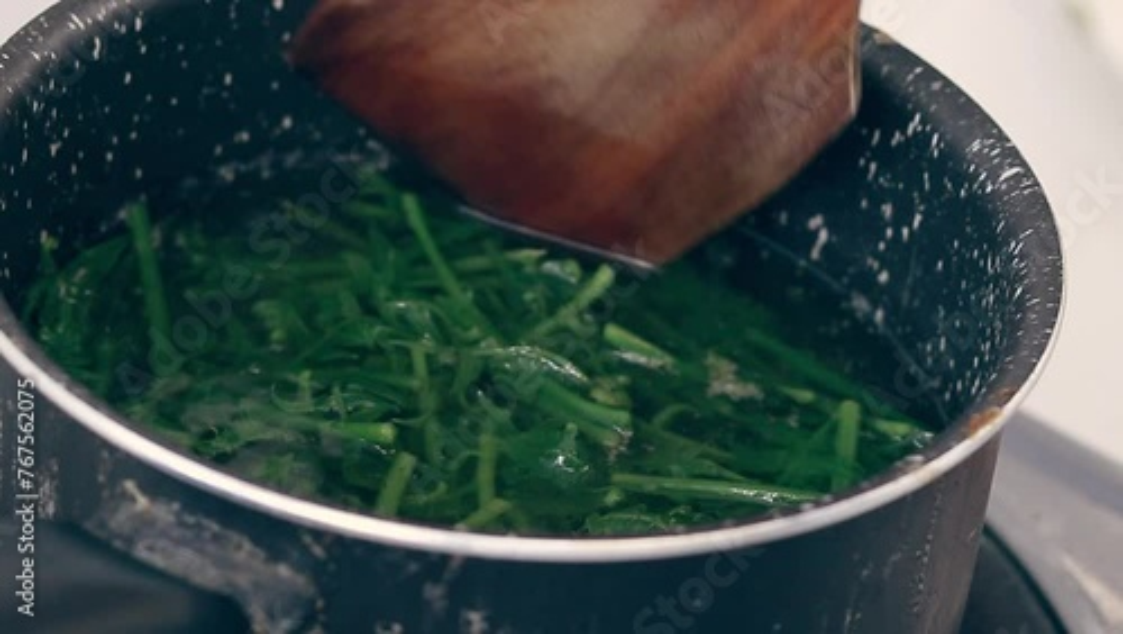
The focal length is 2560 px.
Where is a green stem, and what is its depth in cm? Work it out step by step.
Pixel: (715, 491)
Opposite edges: (612, 479), (818, 497)
Size in the image = √((818 - 612)² + (497 - 479)²) = 207 px
Actual size ≈ 3.3 cm
Distance = focal length × actual size / size in the image = 2560 × 3.3 / 207 = 40.8 cm
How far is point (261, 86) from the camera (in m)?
0.473
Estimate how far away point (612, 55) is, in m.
0.437
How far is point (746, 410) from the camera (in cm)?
44.6
